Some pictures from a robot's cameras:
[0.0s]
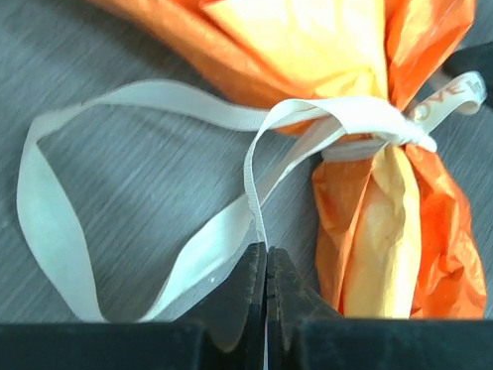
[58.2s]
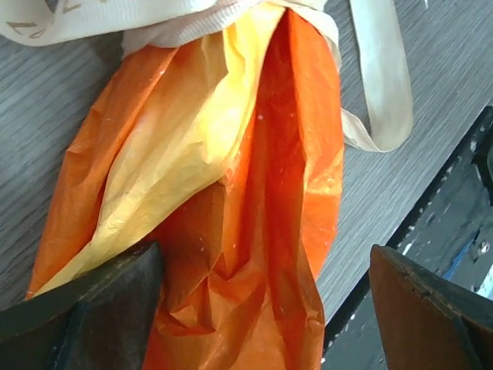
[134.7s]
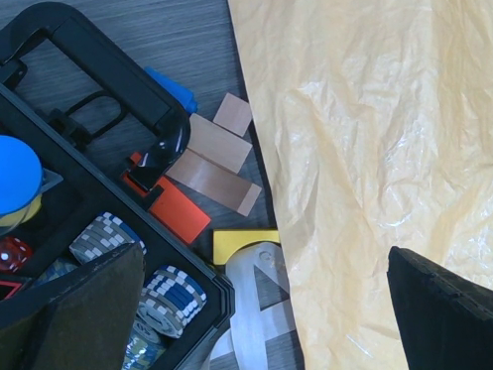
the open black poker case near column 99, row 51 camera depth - 29.2cm.
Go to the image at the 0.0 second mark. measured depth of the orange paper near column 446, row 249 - 22.4cm.
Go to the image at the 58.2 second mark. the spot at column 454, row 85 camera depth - 27.5cm.
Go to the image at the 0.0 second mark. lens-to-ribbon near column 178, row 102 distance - 22.8cm.
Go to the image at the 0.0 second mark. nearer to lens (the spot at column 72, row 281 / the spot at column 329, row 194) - The spot at column 72, row 281.
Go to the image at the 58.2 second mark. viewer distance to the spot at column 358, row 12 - 21.5cm.
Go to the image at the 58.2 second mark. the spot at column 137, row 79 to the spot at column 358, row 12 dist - 13.7cm.
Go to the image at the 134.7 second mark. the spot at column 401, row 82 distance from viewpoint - 32.8cm.
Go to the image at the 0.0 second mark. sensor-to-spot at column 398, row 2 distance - 21.3cm.
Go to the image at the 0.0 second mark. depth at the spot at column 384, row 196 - 21.2cm.
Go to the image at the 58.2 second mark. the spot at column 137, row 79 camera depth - 12.6cm.
